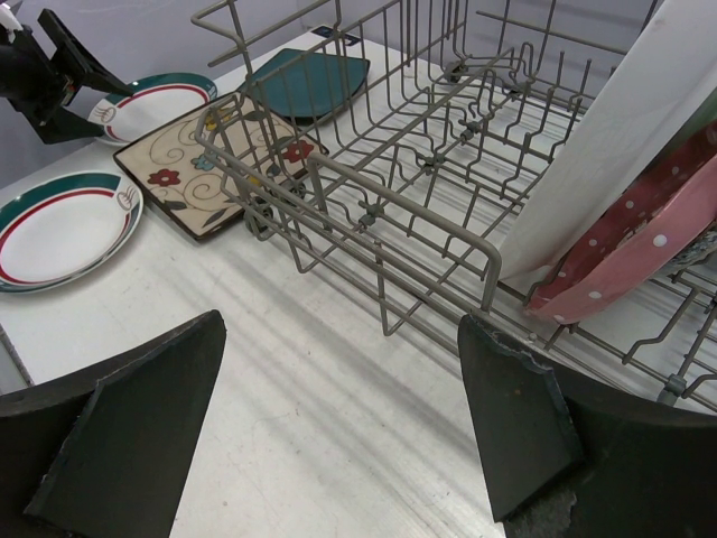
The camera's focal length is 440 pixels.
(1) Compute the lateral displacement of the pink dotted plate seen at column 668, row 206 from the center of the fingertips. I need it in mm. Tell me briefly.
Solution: About 174mm to the right.
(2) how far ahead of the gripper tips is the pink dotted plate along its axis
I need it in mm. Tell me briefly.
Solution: Looks like 98mm.
